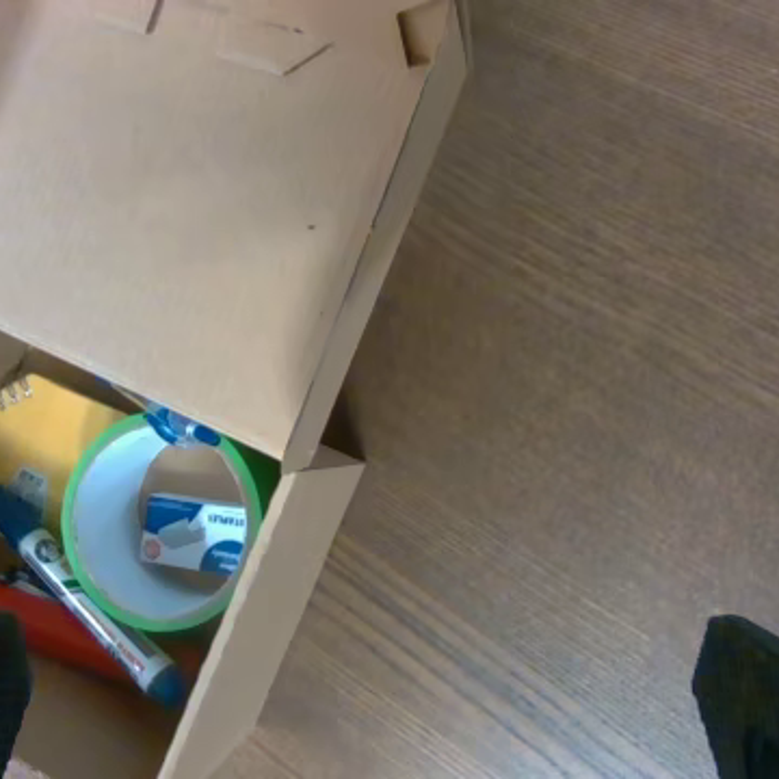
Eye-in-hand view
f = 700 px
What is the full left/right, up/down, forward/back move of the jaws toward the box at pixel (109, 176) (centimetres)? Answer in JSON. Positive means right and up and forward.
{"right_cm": -9.1, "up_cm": 3.6, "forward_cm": 18.2}
